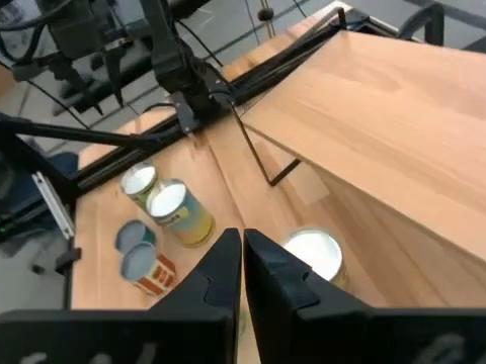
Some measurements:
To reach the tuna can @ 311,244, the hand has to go right.
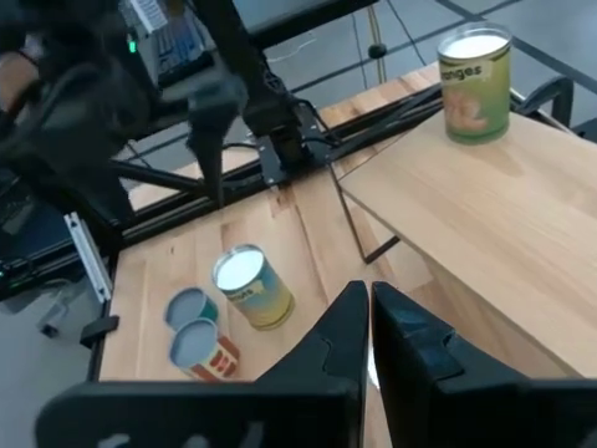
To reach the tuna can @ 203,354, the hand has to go left.
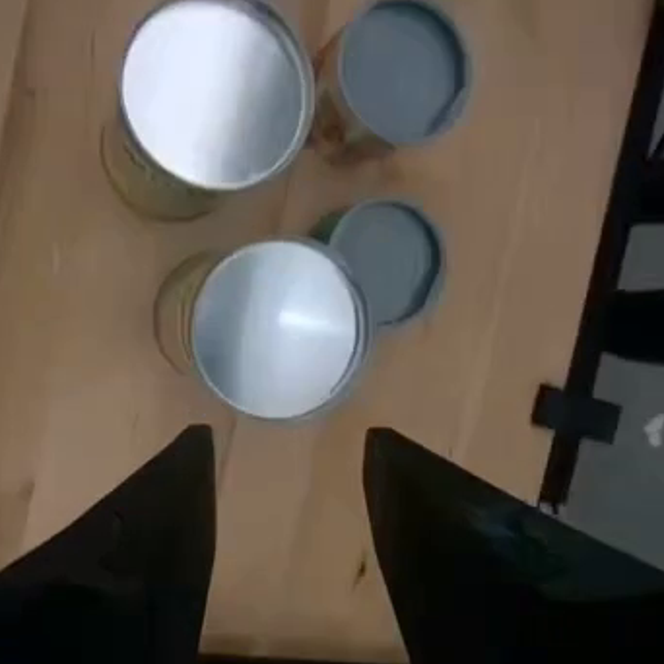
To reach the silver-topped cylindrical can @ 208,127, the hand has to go left.
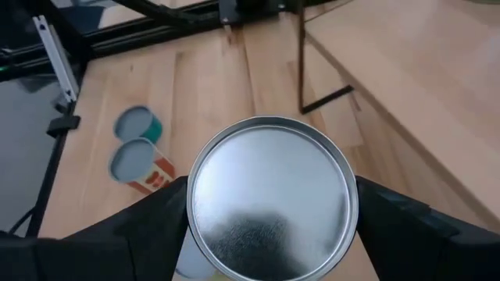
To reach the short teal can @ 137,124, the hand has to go left.
